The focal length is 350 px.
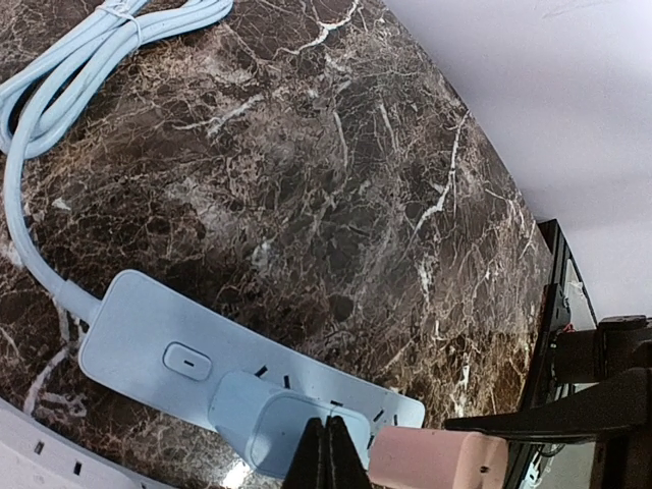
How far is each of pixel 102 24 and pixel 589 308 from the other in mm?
732

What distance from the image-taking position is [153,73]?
16.0 centimetres

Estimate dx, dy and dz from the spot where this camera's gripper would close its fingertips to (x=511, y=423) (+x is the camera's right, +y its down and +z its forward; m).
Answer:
(0.066, 0.009, 0.007)

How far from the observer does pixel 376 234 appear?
8.81 inches

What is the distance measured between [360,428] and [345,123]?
19.3 centimetres

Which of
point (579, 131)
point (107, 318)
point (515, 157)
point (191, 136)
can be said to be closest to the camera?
point (107, 318)

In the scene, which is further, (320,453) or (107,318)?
(107,318)

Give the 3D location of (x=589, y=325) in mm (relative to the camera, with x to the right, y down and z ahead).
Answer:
(471, 138, 467)

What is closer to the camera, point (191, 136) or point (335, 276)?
point (191, 136)

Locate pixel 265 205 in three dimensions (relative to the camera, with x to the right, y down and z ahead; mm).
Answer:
(-27, -21, 183)

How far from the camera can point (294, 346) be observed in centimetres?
17.5

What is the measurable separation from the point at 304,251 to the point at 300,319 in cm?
3.7

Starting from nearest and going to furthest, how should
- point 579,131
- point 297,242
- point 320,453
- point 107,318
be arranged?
1. point 320,453
2. point 107,318
3. point 297,242
4. point 579,131

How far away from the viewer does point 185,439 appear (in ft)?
0.439

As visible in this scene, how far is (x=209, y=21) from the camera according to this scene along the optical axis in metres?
0.180

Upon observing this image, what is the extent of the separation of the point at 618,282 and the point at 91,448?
0.706m

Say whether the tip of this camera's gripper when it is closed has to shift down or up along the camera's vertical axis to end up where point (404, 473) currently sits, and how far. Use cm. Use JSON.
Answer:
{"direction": "down", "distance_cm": 2.9}

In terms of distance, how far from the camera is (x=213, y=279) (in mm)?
159

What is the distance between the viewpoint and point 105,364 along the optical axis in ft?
0.334

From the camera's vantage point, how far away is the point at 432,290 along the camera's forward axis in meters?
0.243

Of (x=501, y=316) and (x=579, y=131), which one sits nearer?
(x=501, y=316)

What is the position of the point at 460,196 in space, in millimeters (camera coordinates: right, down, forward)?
(129, -44, 294)

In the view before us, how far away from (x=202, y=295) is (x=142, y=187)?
58 mm

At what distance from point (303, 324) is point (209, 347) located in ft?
0.216

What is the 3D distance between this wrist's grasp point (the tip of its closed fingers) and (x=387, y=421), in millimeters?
88

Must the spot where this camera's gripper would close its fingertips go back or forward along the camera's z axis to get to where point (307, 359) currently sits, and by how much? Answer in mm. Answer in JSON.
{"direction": "forward", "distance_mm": 54}

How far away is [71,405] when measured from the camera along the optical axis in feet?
0.362
